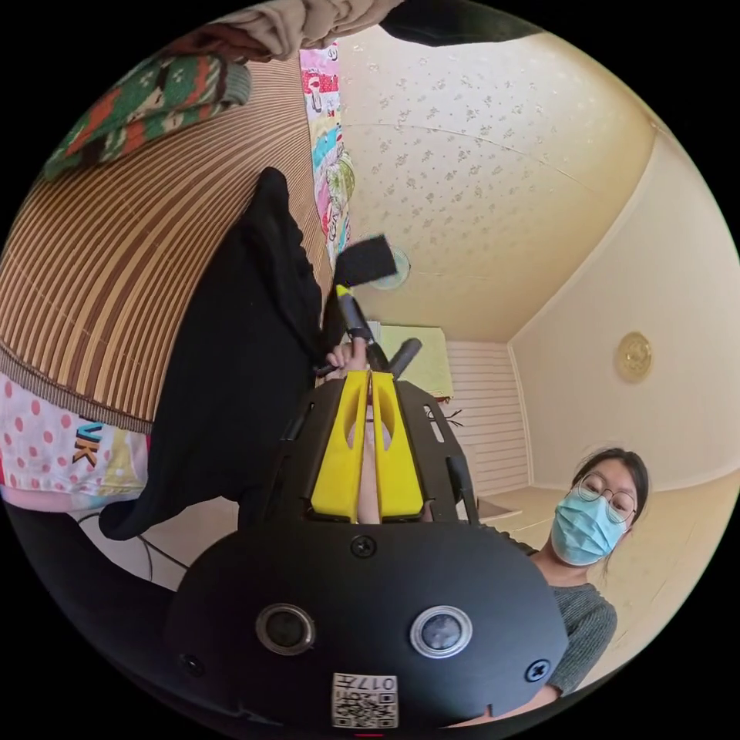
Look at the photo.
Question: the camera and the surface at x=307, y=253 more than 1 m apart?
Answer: No

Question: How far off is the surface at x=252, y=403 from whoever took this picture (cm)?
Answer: 31.3 cm

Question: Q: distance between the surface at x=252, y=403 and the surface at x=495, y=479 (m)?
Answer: 3.243 m

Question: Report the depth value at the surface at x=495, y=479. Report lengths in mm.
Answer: 2555 mm

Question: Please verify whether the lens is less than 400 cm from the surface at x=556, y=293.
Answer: Yes

